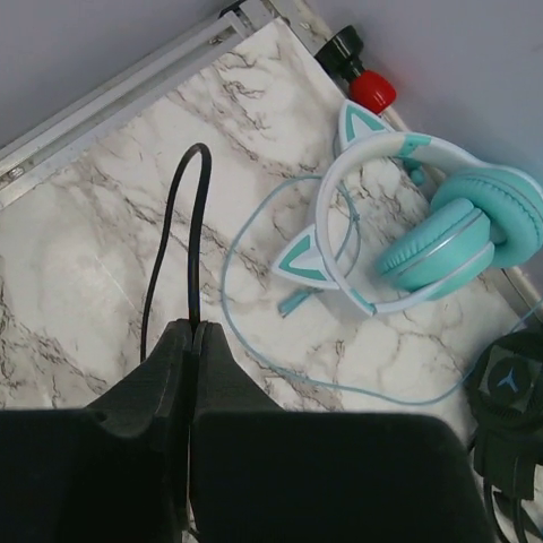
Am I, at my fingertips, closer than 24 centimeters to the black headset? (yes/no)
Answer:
no
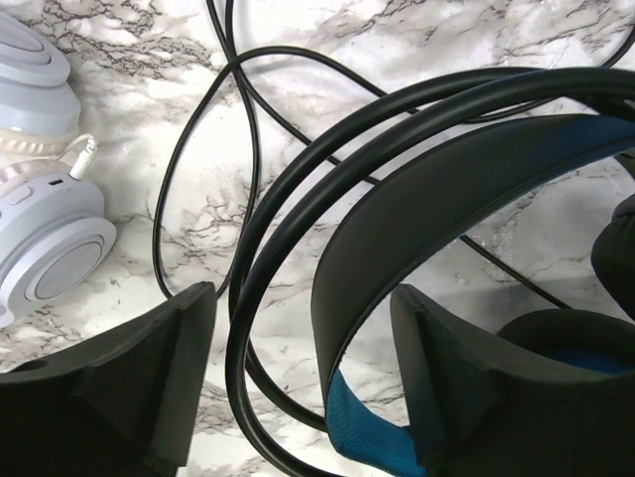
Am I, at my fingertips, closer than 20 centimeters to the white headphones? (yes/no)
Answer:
yes
